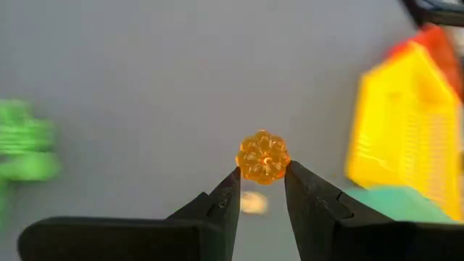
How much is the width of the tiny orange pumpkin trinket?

21 millimetres

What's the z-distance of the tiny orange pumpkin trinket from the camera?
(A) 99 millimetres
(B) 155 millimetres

(A) 99 millimetres

